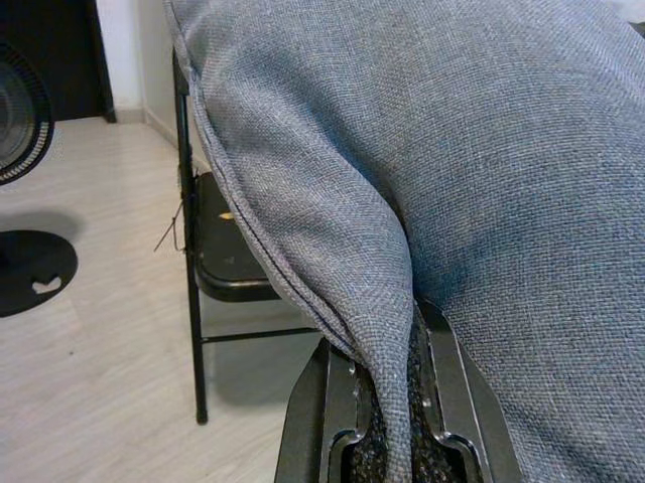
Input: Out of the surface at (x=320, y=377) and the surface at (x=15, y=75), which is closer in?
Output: The surface at (x=320, y=377)
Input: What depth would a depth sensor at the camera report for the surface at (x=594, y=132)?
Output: 9.3 cm
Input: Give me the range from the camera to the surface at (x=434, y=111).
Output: 10.3 cm
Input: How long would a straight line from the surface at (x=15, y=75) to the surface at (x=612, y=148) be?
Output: 105.6 cm
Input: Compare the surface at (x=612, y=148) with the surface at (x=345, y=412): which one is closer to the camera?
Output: The surface at (x=345, y=412)
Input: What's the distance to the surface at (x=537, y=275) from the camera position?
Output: 9.0 cm
